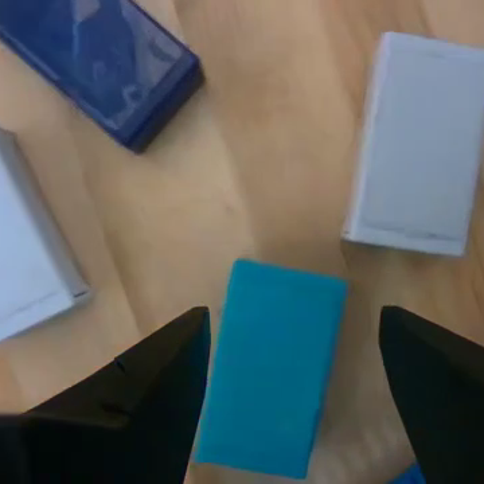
Operator: Counting the white block near x=434, y=74 and the glossy dark blue rectangular block near x=94, y=42, how many lie further right in the image than the glossy dark blue rectangular block near x=94, y=42: one or none?
A) one
B) none
Robot: A)
Operator: If the white block near x=434, y=74 tows the teal block near x=283, y=315 behind it, which way is the pair heading in the image, right or left?
A) right
B) left
Robot: A)
Operator: With y measured upward from the image's bottom edge, which of the white block near x=434, y=74 or the teal block near x=283, y=315 comes first when sorting by y descending?
A) the teal block
B) the white block
Robot: B)
Operator: If the picture were flipped upside down, would the teal block near x=283, y=315 be below the white block near x=434, y=74?
A) no
B) yes
Robot: A)
